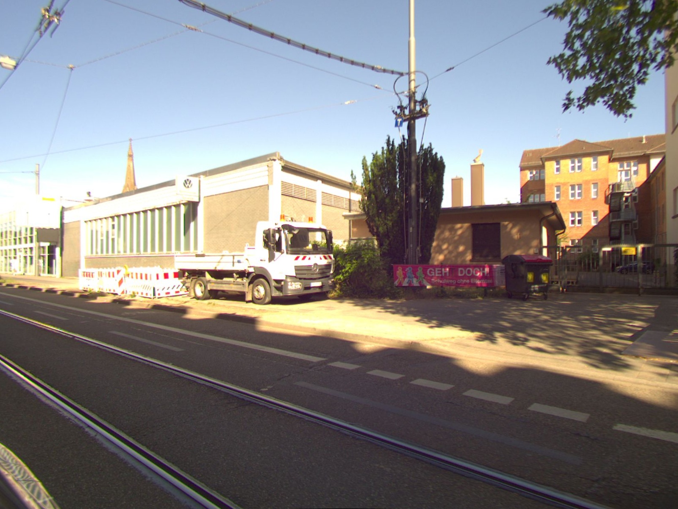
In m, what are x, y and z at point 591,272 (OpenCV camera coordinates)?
(9.36, 0.64, 15.52)

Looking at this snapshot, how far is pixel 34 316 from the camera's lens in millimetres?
12394

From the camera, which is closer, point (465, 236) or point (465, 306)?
point (465, 306)

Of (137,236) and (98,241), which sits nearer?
(137,236)

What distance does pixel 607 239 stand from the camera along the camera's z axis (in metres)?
64.4

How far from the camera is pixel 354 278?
14.9 m

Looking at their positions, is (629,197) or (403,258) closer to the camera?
(403,258)

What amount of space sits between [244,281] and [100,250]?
23.3 meters

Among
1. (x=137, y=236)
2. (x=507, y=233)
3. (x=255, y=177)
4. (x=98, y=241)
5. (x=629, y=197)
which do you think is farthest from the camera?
(x=629, y=197)

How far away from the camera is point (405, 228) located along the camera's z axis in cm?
1492

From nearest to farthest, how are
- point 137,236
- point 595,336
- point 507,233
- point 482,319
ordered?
point 595,336 → point 482,319 → point 507,233 → point 137,236

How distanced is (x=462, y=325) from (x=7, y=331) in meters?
10.1

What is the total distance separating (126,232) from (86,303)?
12.5 m

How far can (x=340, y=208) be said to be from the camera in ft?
75.7

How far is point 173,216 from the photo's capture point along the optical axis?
2434 cm

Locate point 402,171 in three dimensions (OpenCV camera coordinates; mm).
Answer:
(2338, -2968, 15551)

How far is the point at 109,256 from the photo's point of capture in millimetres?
30446

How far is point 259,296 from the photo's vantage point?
13.4 m

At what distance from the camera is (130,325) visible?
10285 millimetres

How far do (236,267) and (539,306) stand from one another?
9.52 meters

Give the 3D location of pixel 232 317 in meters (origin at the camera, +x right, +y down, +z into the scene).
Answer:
(-2.74, 1.59, 11.01)

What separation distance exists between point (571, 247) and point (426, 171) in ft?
20.8

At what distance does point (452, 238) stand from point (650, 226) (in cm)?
6568
